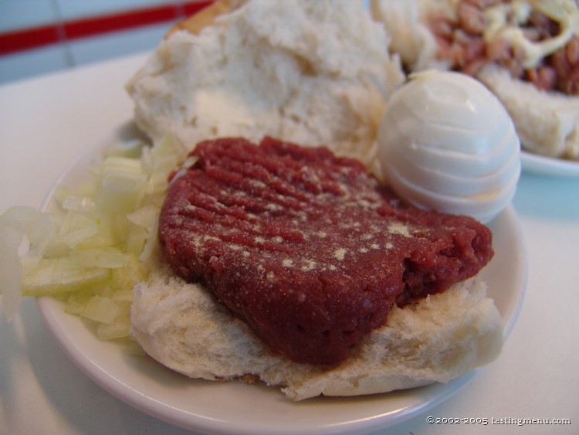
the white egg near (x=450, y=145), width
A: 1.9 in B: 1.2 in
A
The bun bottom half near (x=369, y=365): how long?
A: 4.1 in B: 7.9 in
A
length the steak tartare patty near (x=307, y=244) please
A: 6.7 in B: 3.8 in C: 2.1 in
B
